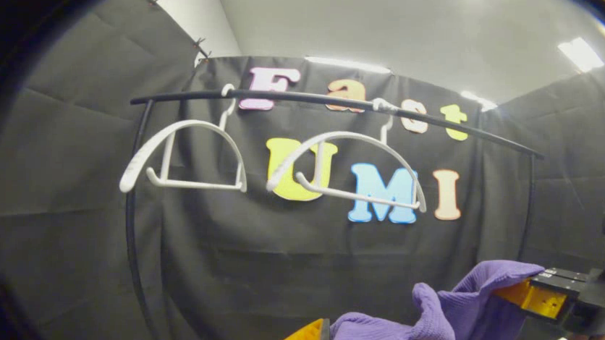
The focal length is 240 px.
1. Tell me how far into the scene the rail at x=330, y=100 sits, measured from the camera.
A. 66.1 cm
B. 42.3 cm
B
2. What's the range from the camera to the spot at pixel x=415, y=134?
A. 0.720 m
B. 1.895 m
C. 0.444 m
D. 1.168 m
D
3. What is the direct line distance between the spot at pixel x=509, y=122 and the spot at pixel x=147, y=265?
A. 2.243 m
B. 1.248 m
A
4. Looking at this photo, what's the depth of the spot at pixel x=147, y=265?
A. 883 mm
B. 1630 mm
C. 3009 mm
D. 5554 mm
A
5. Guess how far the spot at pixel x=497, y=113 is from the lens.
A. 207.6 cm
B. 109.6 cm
B
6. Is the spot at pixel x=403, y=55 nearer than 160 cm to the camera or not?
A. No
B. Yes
A
